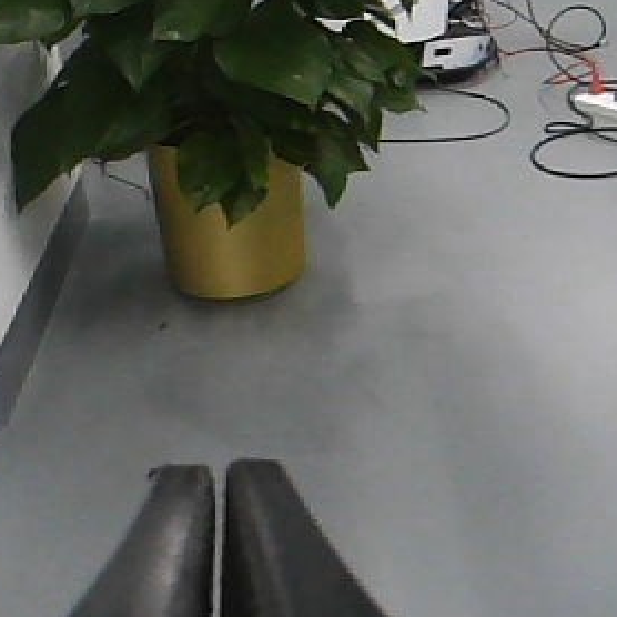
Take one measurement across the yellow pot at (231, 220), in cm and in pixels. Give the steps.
Real size: about 29.0 cm
Opposite edges: (161, 224), (303, 217)
Apparent size = sqrt((303 - 161)^2 + (224 - 217)^2) = 142 px
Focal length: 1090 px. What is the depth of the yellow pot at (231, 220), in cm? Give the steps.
Distance = focal length * real size / apparent size = 1090 * 29.0 / 142 = 222.6 cm
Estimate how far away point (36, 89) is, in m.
2.306
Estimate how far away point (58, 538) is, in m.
1.625
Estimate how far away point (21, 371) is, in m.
2.032
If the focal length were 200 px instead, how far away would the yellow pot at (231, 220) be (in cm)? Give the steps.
Distance = focal length * real size / apparent size = 200 * 29.0 / 142 = 40.8 cm
